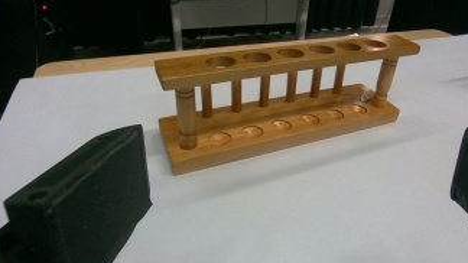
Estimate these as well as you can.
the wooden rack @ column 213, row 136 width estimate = 0.090m.
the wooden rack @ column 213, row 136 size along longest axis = 0.231m.
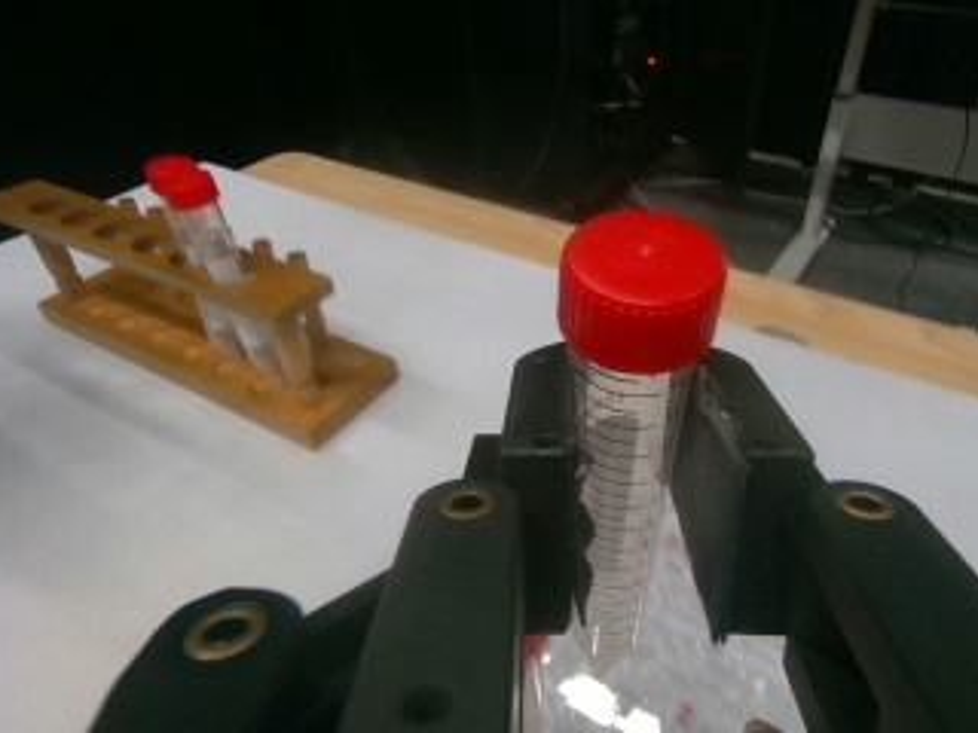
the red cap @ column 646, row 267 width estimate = 0.017m.
